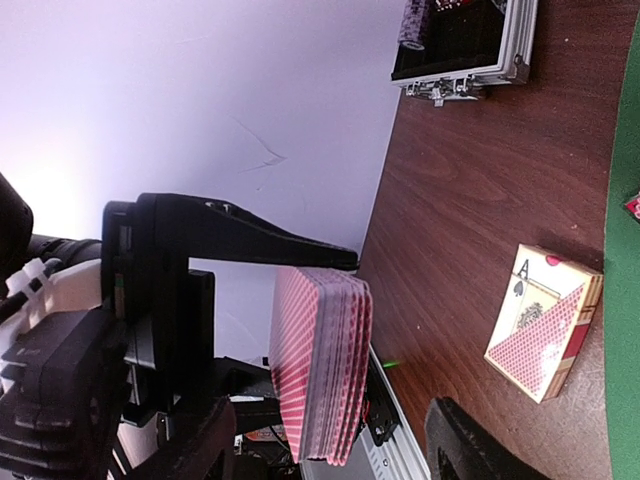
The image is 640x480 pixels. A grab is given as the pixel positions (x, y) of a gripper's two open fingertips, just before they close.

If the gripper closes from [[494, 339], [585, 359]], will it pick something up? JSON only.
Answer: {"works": true}

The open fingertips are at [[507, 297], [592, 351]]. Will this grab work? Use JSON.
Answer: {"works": true}

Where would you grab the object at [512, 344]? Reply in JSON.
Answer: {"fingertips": [[524, 242], [610, 307]]}

